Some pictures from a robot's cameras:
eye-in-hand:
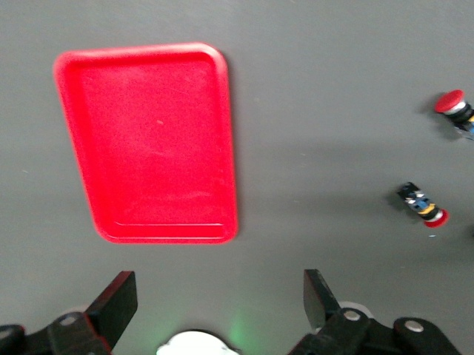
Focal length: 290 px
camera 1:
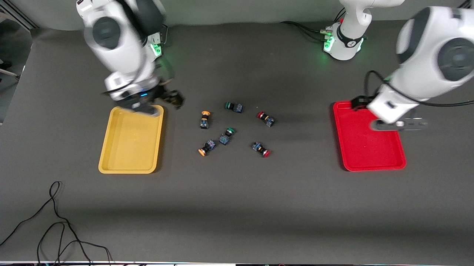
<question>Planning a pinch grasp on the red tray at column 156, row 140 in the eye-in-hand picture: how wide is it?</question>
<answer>Something like 10.7 inches.</answer>
